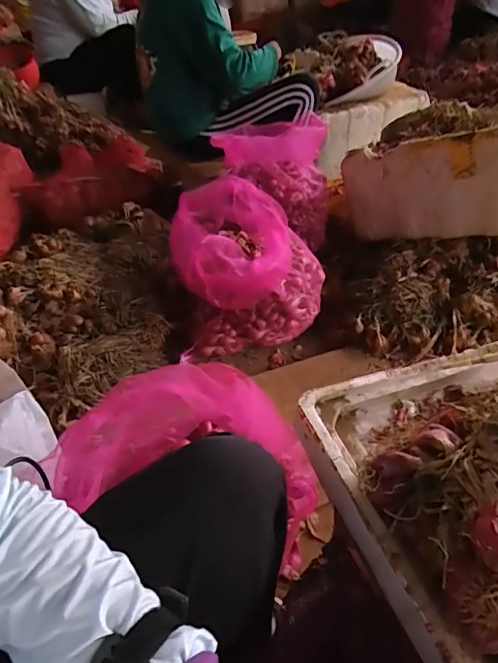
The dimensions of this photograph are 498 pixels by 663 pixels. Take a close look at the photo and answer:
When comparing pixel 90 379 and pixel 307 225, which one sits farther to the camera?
pixel 307 225

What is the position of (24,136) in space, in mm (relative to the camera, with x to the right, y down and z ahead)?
(-840, -732, 1771)

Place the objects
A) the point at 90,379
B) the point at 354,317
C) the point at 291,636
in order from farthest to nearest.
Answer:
1. the point at 354,317
2. the point at 90,379
3. the point at 291,636

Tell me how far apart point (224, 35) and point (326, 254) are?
0.74m

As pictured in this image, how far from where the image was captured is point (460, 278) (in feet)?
4.12

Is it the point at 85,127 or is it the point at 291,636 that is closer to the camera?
the point at 291,636

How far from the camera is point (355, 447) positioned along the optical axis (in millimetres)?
501

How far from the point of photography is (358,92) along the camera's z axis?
5.688 ft

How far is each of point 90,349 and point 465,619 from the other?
2.827ft

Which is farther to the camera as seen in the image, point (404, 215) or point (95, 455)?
point (404, 215)

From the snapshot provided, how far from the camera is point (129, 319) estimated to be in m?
1.13

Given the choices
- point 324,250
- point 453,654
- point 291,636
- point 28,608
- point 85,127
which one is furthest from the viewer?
point 85,127

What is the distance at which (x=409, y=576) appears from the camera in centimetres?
37.6

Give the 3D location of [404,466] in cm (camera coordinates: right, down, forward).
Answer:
(13.9, 12.0, 42.1)

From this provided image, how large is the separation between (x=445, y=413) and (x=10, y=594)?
44.1 cm

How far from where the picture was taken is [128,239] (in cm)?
135.7

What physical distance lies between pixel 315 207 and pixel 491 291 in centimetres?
51.6

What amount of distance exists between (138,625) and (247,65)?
1.53 meters

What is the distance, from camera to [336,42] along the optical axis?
1911mm

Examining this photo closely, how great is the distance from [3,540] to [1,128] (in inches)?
73.50

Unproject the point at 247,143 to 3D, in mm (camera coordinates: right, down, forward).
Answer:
(-5, -515, 1297)

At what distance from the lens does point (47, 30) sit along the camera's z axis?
1965mm

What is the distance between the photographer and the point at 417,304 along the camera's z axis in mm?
1146
